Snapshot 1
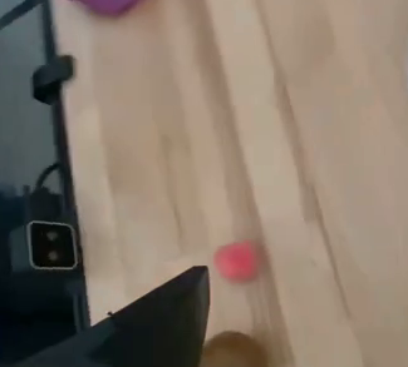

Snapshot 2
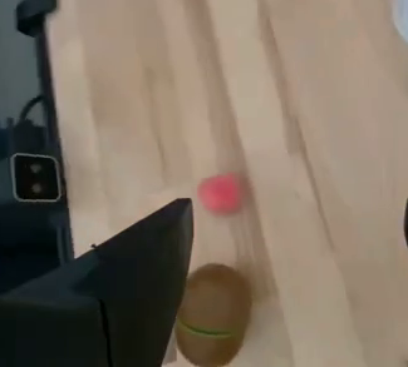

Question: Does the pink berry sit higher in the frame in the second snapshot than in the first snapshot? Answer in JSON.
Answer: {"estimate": "yes"}

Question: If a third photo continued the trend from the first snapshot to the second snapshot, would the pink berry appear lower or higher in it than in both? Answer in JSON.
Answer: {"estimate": "higher"}

